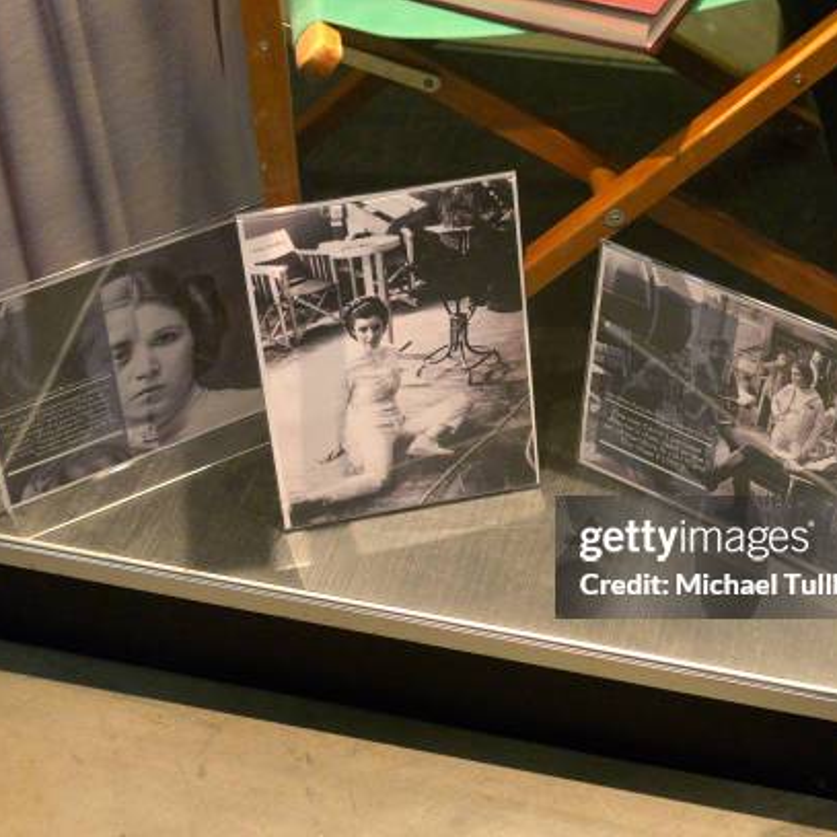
> Find the depth of the black base of display case at (408, 675).
1: 1.29 m
2: 2.02 m
2
> Before the grasp: does the framed photo of woman at (391, 350) fit within a 0.4 m grip aperture?
1: No
2: Yes
2
> Depth of the framed photo of woman at (391, 350) from the viewer?
1: 1.97 m
2: 3.97 m
1
